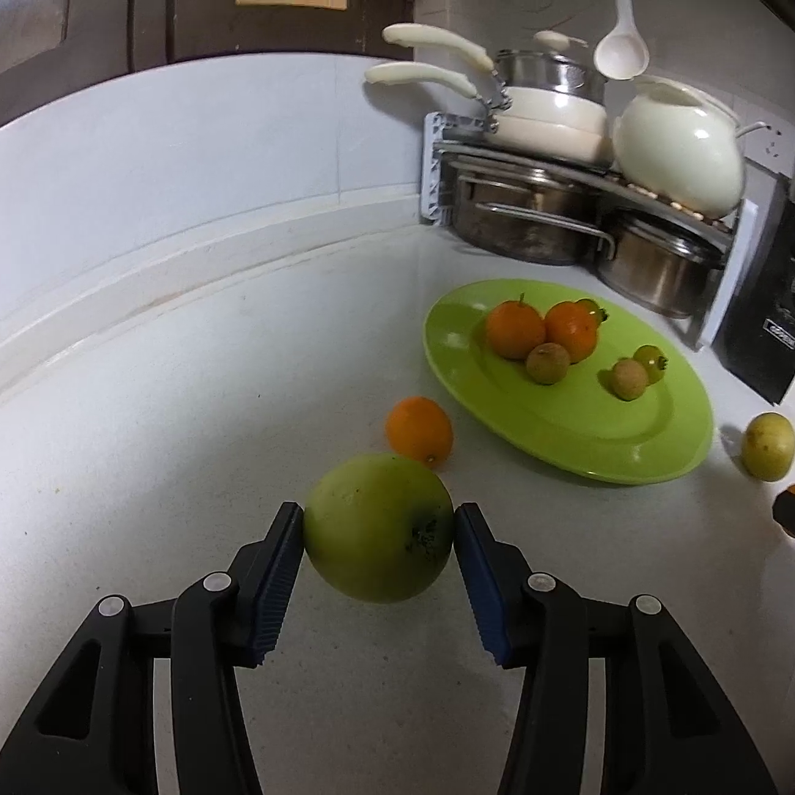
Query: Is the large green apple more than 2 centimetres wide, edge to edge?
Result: Yes
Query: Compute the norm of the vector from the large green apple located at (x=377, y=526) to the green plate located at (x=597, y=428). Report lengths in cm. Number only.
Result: 16.7
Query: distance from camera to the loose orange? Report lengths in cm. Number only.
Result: 17.0
